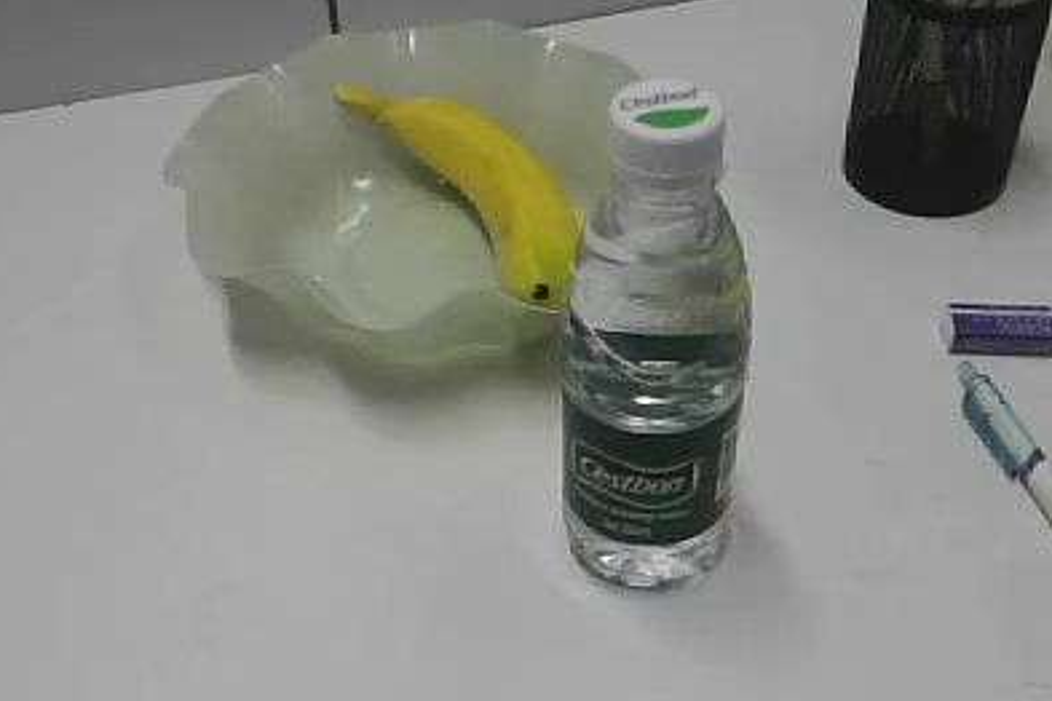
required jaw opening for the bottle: 5 centimeters
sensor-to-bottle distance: 38 centimeters
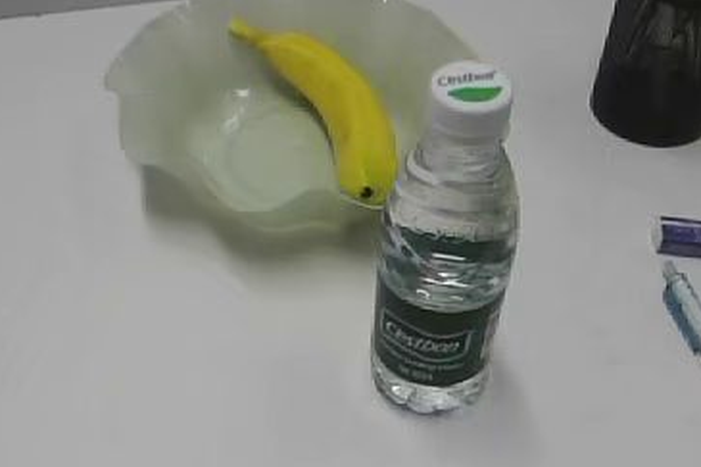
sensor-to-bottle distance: 38 centimeters
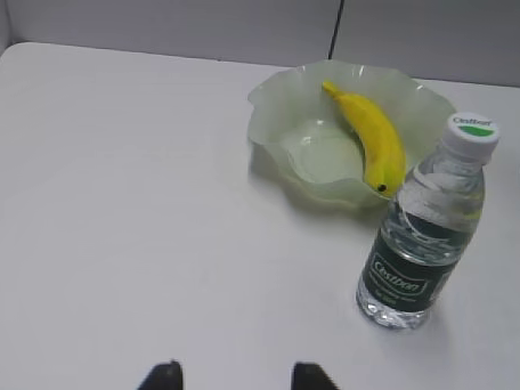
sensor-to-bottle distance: 36 centimeters
